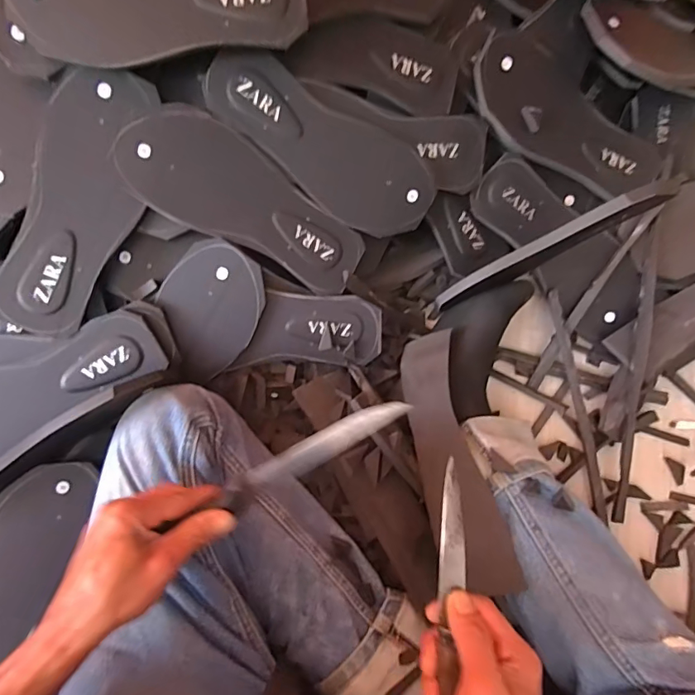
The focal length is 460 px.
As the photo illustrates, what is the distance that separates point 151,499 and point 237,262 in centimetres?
23.6

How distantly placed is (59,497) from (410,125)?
51.7cm

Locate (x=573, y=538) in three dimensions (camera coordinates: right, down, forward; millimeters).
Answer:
(205, 173, 420)

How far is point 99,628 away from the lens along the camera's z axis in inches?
11.56

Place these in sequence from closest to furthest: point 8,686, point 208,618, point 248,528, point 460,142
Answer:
1. point 8,686
2. point 208,618
3. point 248,528
4. point 460,142

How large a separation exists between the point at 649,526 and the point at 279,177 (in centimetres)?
54.8

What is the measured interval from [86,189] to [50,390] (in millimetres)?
195

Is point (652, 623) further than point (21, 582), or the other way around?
point (21, 582)

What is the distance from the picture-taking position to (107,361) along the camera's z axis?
17.66 inches

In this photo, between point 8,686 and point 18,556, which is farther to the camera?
point 18,556

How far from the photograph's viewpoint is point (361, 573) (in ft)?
1.52

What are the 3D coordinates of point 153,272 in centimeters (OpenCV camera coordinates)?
(-20.1, -7.8, 48.0)

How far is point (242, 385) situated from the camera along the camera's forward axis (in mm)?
505

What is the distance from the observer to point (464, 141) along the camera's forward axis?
499mm

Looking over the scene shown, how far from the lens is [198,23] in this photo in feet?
1.31

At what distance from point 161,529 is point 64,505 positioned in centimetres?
18.9

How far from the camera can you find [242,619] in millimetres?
385

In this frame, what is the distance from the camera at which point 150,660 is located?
1.204 ft

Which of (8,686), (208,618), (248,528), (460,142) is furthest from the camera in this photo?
(460,142)

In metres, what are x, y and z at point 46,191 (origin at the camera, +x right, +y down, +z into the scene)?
(-0.270, -0.140, 0.416)

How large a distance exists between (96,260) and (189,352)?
0.12 metres

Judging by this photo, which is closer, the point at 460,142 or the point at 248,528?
the point at 248,528

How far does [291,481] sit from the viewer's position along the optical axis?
49.5 centimetres
